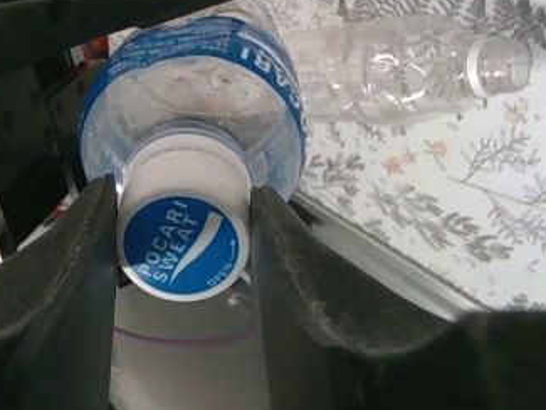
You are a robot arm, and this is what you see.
Input: Give me the fingertip distance to the white bottle cap located at (182, 231). Use centimeters. Tell me briefly.
Output: It measures 1.4 cm.
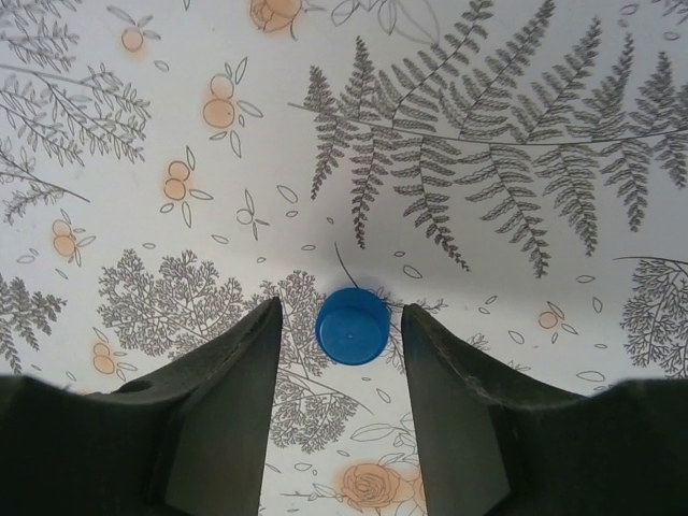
Input: Give me the fingertip distance to the blue cap located at (354, 326). Use centimeters. Tell me briefly.
Output: It measures 1.0 cm.
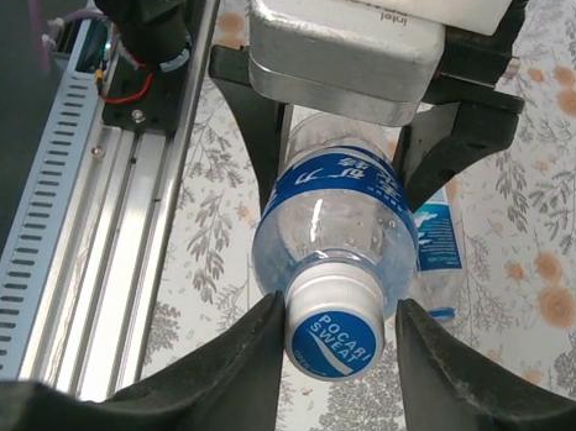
Input: Give me the fingertip distance to the blue-topped cap located at (331, 329). Use centimeters. Tell me briefly.
Output: It measures 1.3 cm.
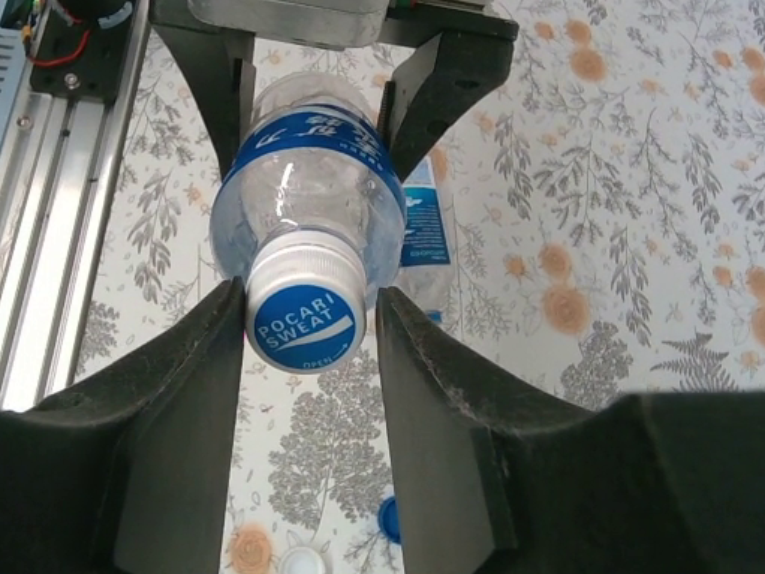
Input: Give me the fingertip distance to the loose blue cap located at (386, 519). Use centimeters. Tell me briefly.
Output: It measures 32.5 cm.
